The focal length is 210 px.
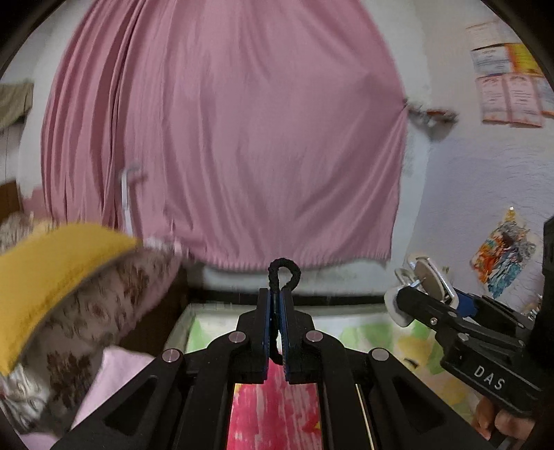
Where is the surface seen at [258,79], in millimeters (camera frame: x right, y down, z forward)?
(-75, -768, 798)

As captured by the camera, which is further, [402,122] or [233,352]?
[402,122]

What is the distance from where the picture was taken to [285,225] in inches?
43.69

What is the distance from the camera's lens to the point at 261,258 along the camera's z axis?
1168 millimetres

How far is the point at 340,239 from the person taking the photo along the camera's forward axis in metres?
1.123

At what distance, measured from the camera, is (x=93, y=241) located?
46.1 cm

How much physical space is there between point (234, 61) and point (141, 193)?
2.832 feet

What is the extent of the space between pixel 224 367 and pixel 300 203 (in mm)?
1044

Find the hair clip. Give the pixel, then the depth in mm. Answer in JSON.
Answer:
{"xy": [428, 280], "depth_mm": 118}

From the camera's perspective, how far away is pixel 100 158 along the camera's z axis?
886mm

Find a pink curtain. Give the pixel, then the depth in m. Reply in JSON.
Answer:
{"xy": [225, 138], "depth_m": 0.926}

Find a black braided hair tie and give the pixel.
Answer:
(285, 273)

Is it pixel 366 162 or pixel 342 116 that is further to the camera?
pixel 366 162

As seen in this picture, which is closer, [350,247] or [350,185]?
[350,185]

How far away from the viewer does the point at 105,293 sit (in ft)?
1.410

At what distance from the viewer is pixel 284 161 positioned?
977 millimetres

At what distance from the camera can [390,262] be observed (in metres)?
1.241

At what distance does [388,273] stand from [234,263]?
0.999 m

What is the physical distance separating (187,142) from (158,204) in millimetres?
376

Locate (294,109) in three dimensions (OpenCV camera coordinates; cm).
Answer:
(9.9, -61.7, 86.6)
